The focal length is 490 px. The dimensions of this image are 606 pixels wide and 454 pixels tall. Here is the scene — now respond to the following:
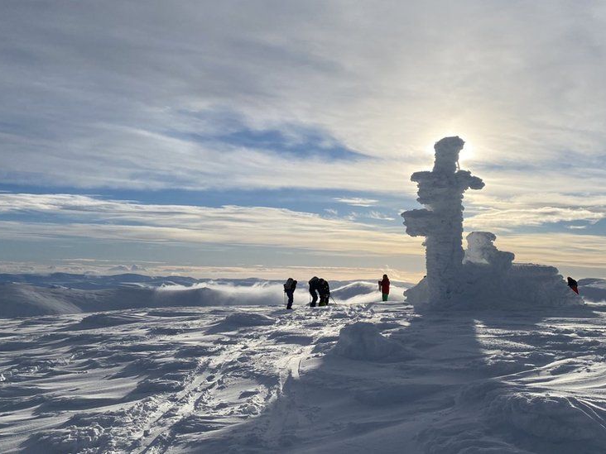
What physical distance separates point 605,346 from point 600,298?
130 feet

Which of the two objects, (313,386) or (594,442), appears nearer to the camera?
(594,442)

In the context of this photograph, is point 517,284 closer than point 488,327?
No

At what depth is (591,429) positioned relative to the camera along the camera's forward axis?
21.7 ft

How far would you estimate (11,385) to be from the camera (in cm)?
1252

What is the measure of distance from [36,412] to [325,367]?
641cm

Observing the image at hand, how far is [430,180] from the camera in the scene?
99.4 feet

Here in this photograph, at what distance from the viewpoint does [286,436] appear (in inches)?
319

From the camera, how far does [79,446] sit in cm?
819

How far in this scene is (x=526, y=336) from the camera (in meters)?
15.7

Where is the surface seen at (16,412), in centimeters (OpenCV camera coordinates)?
(-593, 386, 1065)

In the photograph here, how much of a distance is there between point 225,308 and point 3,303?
2570 inches

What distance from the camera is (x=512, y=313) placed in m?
24.0

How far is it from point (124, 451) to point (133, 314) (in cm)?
2167

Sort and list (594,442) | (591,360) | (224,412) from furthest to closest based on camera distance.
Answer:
(591,360) → (224,412) → (594,442)

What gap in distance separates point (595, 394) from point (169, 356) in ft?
38.0

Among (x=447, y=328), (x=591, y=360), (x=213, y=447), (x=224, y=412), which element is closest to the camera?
(x=213, y=447)

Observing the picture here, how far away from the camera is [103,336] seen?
2020 centimetres

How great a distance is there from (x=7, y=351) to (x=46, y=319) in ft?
37.8

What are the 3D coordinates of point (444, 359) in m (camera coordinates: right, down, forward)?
(3.86, 3.60, 12.98)

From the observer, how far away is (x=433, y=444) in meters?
6.84

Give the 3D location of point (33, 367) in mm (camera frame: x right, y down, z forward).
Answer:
(-7754, 4078, 14784)

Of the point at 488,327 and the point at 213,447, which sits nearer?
the point at 213,447
